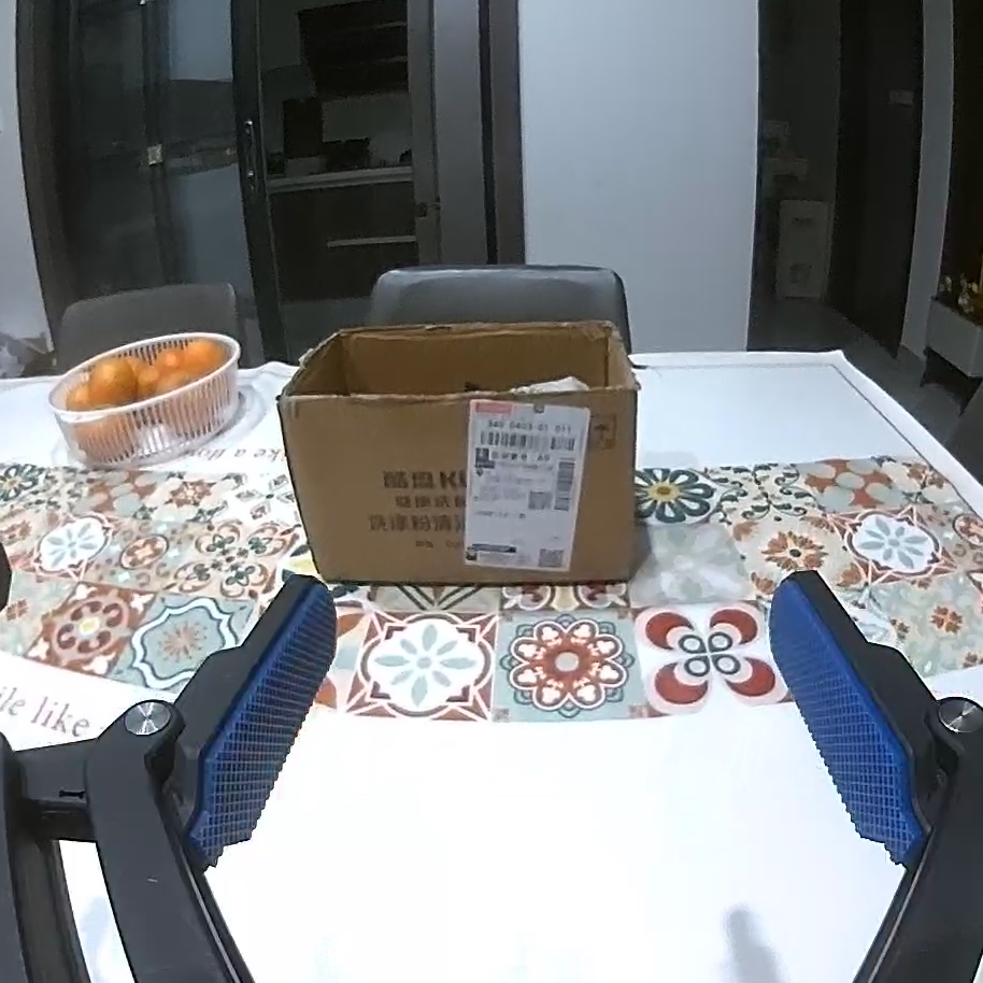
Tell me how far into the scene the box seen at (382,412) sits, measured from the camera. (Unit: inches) About 15.8 in
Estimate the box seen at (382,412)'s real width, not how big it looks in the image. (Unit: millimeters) About 227 mm
